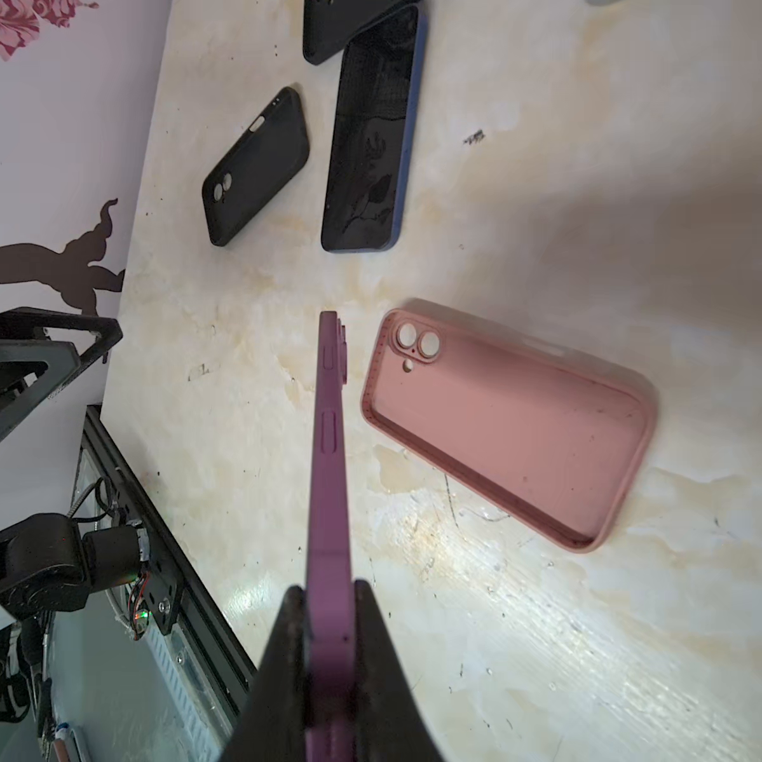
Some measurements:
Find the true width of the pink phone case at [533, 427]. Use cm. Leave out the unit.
8
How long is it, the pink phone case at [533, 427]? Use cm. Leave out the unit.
15
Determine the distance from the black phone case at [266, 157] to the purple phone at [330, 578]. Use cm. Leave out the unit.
38
